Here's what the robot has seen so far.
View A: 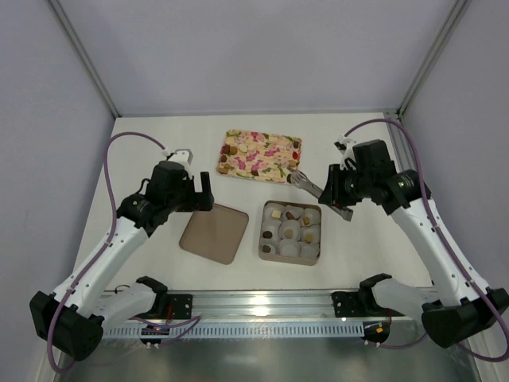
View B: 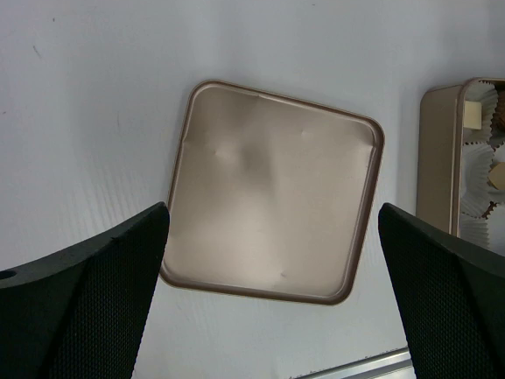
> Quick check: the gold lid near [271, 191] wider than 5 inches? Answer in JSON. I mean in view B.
{"result": true}
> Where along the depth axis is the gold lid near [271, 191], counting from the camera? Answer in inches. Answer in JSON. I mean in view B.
{"result_in": 12.6}
